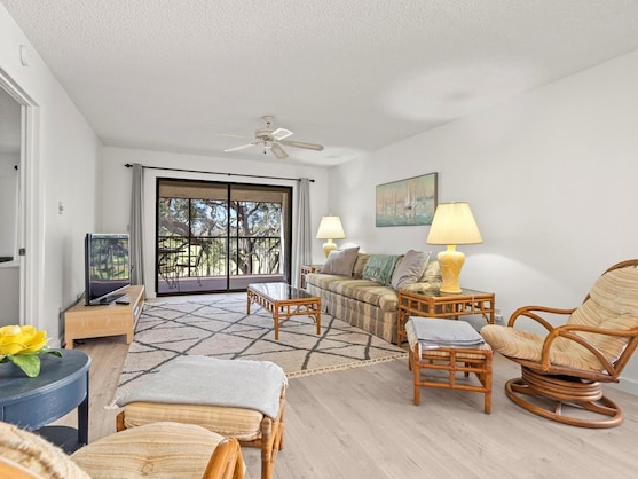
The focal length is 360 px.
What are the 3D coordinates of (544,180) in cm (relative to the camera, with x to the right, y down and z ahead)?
(203, -53, 326)

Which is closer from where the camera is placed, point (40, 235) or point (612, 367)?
point (612, 367)

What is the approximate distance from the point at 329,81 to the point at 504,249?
2361 millimetres

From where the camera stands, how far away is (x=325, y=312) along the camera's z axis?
16.5ft

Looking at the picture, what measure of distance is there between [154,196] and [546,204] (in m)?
5.58

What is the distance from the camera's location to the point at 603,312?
2351mm

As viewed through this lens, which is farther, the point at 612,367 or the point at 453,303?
the point at 453,303

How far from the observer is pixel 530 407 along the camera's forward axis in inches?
89.0

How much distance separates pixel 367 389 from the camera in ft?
8.48

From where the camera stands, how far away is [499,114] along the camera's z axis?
3.69 meters

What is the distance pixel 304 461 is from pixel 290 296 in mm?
2306

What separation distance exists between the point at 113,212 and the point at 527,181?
577cm

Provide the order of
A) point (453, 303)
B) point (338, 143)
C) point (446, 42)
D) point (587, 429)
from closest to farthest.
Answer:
point (587, 429) → point (446, 42) → point (453, 303) → point (338, 143)

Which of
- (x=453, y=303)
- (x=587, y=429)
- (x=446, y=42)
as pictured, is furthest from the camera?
(x=453, y=303)

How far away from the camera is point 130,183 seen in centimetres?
585

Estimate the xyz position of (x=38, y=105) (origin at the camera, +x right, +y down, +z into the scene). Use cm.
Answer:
(-219, -104, 277)

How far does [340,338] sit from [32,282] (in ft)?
9.04

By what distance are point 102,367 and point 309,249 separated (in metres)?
4.46

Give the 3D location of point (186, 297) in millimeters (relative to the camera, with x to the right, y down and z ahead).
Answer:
(-2280, 993, 6142)

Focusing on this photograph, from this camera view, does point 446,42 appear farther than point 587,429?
Yes

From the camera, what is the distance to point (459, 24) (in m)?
2.33

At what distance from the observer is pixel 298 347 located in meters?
3.46

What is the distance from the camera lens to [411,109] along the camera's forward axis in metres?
3.91
